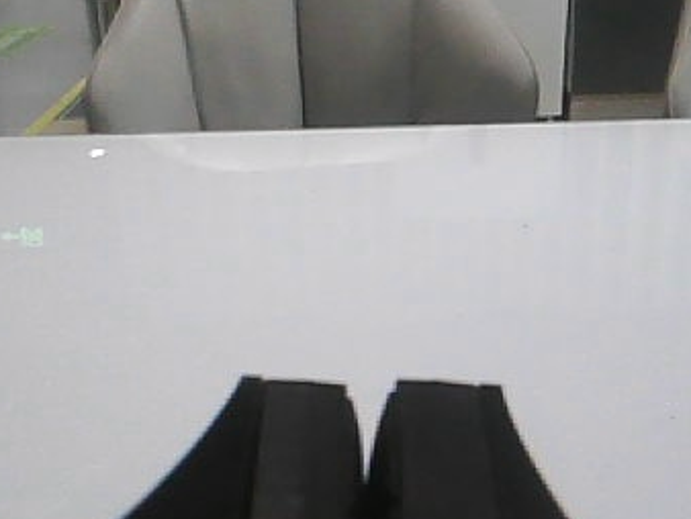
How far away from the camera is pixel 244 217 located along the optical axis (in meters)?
0.707

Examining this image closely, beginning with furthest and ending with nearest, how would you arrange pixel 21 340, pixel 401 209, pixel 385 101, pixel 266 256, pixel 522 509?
1. pixel 385 101
2. pixel 401 209
3. pixel 266 256
4. pixel 21 340
5. pixel 522 509

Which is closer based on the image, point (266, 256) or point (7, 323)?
point (7, 323)

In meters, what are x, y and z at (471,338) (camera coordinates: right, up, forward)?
(0.067, -0.042, 0.534)

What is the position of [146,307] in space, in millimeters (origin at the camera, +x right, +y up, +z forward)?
(-115, -28, 584)

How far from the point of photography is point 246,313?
571 mm

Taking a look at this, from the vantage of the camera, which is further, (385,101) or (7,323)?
(385,101)

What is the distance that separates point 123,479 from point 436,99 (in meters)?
0.756

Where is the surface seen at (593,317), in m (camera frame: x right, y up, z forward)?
(0.137, -0.032, 0.550)

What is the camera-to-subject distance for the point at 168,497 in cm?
9.1

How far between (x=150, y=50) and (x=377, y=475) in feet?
3.294

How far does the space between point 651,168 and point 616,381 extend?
1.078 ft

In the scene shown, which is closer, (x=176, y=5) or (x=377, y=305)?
(x=377, y=305)

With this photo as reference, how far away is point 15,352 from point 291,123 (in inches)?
26.28

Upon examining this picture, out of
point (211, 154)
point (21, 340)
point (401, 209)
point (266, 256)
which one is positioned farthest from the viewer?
point (211, 154)

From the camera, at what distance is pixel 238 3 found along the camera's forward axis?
112.3 centimetres

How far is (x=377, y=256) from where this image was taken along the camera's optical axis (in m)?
0.640

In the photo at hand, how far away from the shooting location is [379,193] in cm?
74.5

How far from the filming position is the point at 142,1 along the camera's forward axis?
1.074 metres

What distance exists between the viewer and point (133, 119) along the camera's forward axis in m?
1.031

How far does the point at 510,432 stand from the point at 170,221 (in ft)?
2.032

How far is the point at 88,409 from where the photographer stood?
484 mm

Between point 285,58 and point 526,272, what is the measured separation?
62.0cm
